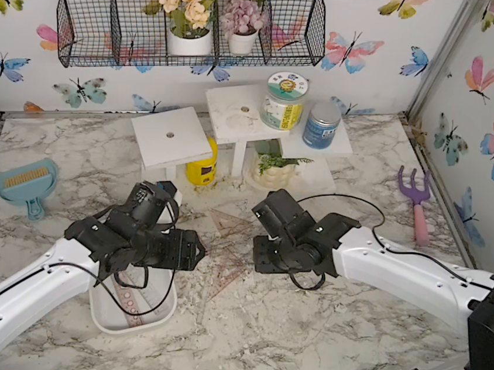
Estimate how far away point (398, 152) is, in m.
1.157
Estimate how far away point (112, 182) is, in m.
1.096
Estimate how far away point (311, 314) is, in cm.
88.3
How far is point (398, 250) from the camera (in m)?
0.548
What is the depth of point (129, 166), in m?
1.125
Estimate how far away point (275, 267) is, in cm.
77.9
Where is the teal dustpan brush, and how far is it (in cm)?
(20, 186), 106.5 cm
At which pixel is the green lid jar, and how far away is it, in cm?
(282, 106), 84.0 cm
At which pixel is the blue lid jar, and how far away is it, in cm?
(319, 130), 90.3 cm
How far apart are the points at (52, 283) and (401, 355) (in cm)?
69.1
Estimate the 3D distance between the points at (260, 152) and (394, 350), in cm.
47.6
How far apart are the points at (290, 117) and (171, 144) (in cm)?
26.0
